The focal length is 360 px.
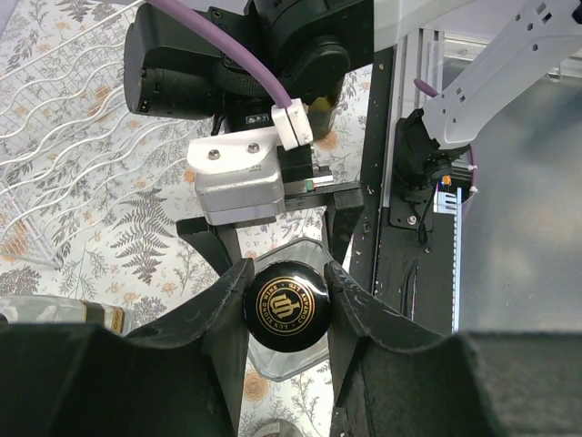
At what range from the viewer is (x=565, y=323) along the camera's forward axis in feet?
1.75

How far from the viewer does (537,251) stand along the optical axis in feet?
1.85

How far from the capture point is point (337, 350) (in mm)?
106

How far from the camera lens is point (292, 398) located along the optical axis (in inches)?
19.48

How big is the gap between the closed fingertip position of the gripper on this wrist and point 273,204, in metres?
0.04

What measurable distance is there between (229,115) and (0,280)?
20.33 inches

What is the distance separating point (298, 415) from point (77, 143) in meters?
0.56

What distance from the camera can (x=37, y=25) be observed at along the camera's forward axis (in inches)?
26.60

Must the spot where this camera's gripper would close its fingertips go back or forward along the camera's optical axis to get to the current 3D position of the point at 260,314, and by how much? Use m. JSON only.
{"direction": "back", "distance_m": 0.037}

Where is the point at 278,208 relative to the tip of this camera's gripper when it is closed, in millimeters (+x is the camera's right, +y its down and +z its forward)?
(-5, -26, 36)

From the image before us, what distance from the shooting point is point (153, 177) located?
1.932ft

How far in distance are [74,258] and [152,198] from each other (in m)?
0.15

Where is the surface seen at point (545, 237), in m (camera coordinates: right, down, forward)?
(0.413, 0.025, 0.572)

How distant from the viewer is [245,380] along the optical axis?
0.50 meters

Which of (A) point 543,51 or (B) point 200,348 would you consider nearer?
(B) point 200,348

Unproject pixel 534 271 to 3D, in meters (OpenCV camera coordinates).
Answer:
(0.383, 0.079, 0.555)

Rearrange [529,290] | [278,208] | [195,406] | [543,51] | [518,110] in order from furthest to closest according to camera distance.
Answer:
[518,110] > [529,290] > [543,51] > [278,208] > [195,406]

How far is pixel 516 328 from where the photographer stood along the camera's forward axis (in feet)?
1.73

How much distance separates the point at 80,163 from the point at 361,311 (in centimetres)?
64.0

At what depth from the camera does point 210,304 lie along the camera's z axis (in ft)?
0.31

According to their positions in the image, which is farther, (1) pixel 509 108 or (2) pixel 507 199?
(1) pixel 509 108

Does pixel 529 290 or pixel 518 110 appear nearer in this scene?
pixel 529 290

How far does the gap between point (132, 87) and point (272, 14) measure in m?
0.10

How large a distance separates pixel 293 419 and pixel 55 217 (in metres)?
0.48

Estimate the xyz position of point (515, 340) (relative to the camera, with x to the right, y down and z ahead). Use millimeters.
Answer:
(21, 11, 33)

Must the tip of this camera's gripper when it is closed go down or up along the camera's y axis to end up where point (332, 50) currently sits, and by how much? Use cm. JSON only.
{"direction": "up", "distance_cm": 11.7}

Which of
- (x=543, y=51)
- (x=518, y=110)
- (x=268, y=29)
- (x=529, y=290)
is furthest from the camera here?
(x=518, y=110)
